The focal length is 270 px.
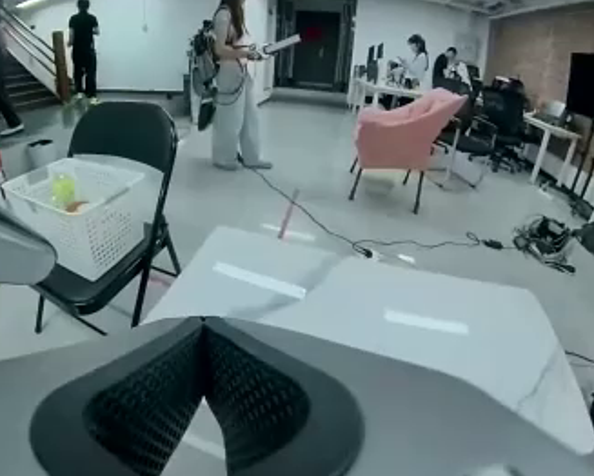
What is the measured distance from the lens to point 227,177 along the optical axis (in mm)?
2140

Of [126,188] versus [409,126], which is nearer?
[126,188]

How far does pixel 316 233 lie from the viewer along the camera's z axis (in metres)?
1.665

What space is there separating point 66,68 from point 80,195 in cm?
450.4

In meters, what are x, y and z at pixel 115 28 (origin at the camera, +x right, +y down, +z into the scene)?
(-3.182, -3.916, 3.387)

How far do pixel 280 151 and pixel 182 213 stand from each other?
5.007ft

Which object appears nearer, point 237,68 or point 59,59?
point 237,68

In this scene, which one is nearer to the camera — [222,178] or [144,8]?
[222,178]

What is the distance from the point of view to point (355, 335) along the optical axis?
1.964 feet

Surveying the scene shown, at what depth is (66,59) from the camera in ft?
9.192

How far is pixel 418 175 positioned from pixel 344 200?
1.158 m

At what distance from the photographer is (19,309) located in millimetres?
766

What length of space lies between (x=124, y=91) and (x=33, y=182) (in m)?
5.099

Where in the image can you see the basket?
(79, 202)

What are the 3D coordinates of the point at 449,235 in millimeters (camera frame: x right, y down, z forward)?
(1026, 10, 1879)

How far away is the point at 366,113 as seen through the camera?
217.9 cm

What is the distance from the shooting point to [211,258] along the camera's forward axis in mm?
698

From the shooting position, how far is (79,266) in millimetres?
529
